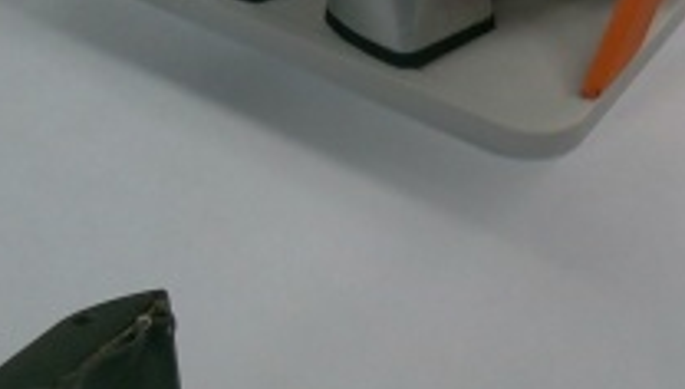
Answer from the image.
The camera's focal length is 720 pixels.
Q1. Report the depth value at the spot at (561,1). I need it in centimeters. Digits only.
A1. 29.9

Q2. Please tell me the depth of the spot at (347,298) as seen from the camera. I need it in centimeters. Digits only.
A2. 20.7

Q3. The spot at (344,37) or the spot at (205,245): which one is farther away from the camera?
A3. spot at (344,37)

Q4. Work out which of the spot at (561,321) and the spot at (591,206) is closer to the camera.
A4. spot at (561,321)

Q5. What is the distance between the camera and the spot at (288,37), in centimeters? Digits only.
A5. 29.1

